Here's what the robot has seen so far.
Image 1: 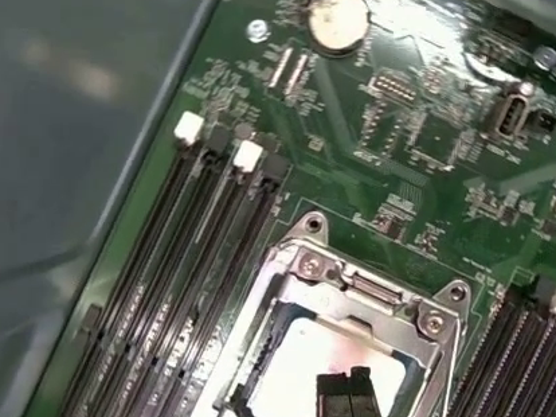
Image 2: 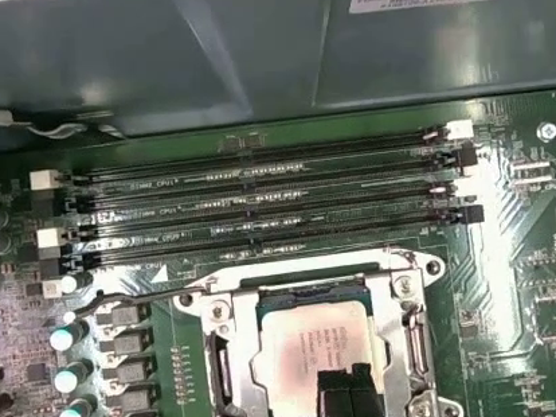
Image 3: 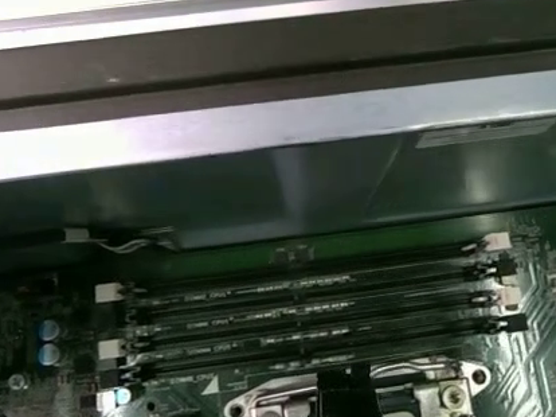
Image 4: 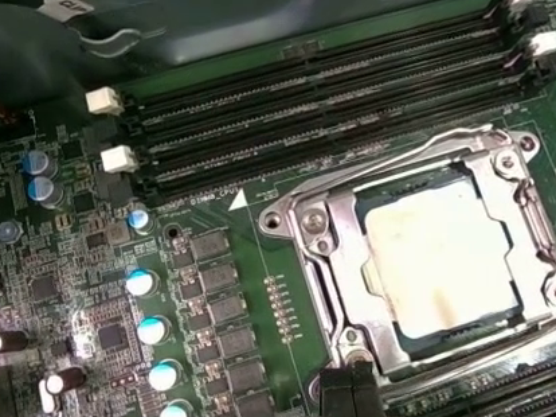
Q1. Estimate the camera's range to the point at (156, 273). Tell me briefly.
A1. 17.4 cm from the camera.

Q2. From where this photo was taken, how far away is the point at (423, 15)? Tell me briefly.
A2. About 19.1 cm.

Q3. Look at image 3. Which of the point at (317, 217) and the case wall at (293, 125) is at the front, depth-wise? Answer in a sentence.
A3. The nearer one is the case wall at (293, 125).

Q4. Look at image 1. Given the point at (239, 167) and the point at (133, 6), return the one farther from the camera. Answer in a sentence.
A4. The point at (239, 167) is the more distant one.

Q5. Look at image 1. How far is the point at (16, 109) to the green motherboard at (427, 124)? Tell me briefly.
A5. roughly 12.8 cm

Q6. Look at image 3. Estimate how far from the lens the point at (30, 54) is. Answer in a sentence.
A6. The point at (30, 54) sits about 7.4 cm away.

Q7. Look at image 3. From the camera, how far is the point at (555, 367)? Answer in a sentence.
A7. I'd say 20.4 cm.

